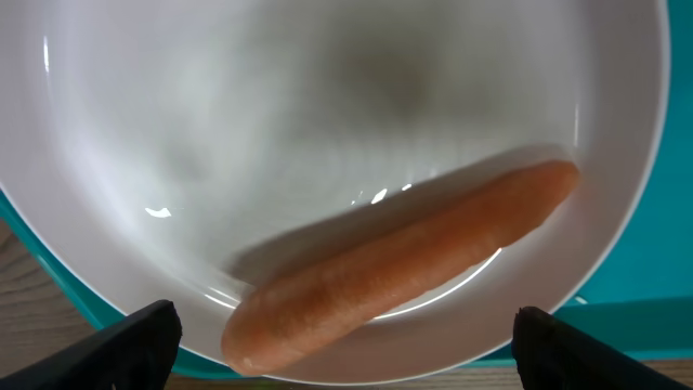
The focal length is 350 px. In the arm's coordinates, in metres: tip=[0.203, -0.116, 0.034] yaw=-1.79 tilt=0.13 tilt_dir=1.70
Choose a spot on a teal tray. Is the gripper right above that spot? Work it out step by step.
Teal tray: pixel (636, 315)
Spot straight below the gripper: (351, 277)
Error right in the picture ≈ 0.105 m
Error up in the picture ≈ -0.024 m
Picture right, in the arm's axes = (cos(yaw), sin(yaw)) = (cos(-1.79), sin(-1.79)) = (-0.217, -0.976)
Picture up, in the arm's axes = (-sin(yaw), cos(yaw)) = (0.976, -0.217)
Move = error right × picture right + error up × picture up = 0.105 × (-0.217, -0.976) + (-0.024) × (0.976, -0.217) = (-0.046, -0.097) m
Target = tip + move = (0.203, -0.116) + (-0.046, -0.097) = (0.157, -0.213) m
Distance to move = √((-0.046)² + (-0.097)²) = 0.107 m
Lined up (within 0.02 m)? 0.107 ≥ 0.02, so no
